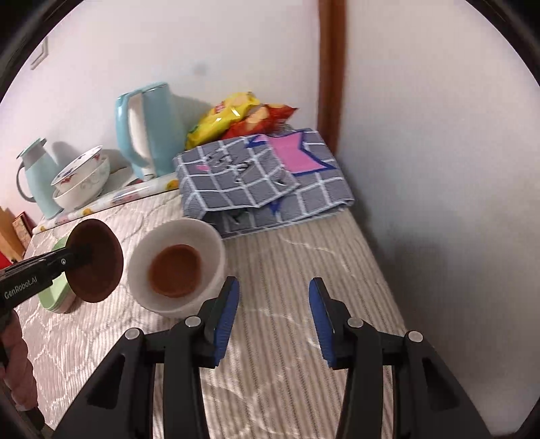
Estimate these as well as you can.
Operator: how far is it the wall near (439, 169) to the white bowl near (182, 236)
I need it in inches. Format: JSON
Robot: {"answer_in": 14.7}
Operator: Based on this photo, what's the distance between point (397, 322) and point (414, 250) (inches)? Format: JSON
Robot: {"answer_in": 6.6}
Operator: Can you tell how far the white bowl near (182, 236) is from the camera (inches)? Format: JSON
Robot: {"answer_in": 9.8}
